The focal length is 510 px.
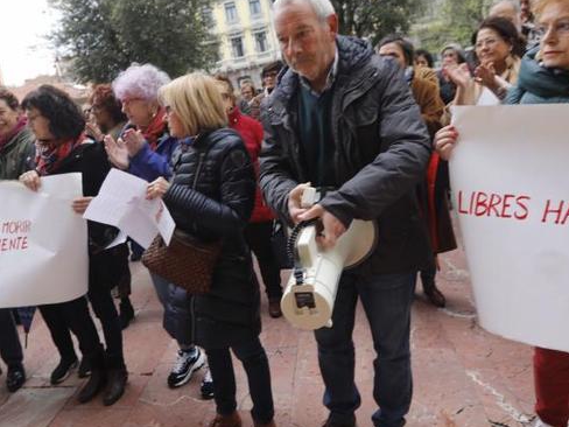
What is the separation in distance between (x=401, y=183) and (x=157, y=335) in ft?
8.90

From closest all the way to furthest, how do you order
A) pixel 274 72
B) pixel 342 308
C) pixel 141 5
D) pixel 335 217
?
pixel 335 217 < pixel 342 308 < pixel 274 72 < pixel 141 5

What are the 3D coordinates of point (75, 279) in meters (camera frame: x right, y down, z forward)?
(-1.24, 0.39, 2.90)

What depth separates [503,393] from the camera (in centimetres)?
285

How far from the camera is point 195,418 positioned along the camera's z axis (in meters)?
2.88

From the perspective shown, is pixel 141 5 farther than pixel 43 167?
Yes

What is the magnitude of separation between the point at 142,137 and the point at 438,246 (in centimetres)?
205

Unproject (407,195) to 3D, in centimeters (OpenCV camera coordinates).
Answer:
(48, -8, 213)

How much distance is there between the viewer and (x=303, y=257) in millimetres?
1673

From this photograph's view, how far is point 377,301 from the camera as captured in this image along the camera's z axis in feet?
7.11

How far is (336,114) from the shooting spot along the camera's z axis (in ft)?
6.51

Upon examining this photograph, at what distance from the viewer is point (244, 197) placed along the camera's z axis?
7.39 feet

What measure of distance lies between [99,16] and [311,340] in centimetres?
1511

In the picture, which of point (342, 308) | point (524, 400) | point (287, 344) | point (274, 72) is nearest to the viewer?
point (342, 308)

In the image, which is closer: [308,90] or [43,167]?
[308,90]

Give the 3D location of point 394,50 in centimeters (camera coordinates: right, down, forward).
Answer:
(87, -132, 421)

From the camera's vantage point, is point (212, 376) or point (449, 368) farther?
point (449, 368)

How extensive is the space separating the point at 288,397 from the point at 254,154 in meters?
1.71

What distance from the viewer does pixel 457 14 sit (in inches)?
1075

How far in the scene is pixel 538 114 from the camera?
1805mm

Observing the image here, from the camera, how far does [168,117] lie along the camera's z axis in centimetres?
232

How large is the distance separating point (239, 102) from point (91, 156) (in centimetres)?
331

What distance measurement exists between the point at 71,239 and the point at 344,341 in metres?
1.64
